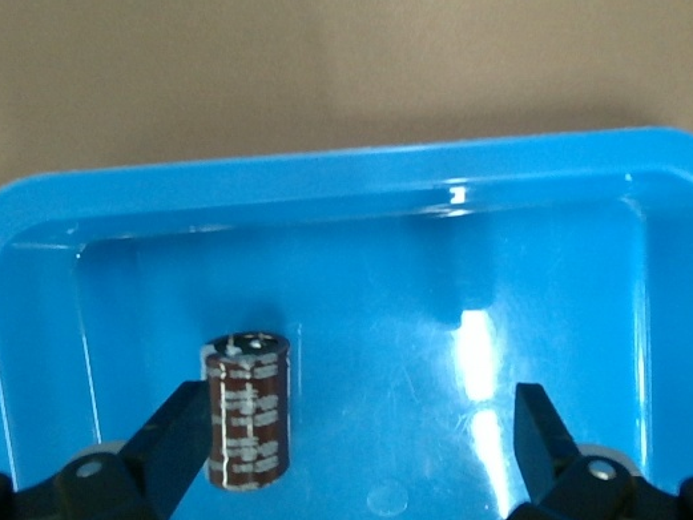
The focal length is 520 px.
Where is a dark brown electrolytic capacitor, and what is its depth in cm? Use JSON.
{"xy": [245, 365], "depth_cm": 16.9}
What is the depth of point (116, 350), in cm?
18.9
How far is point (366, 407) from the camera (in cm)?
19.7
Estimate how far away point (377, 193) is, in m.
0.160
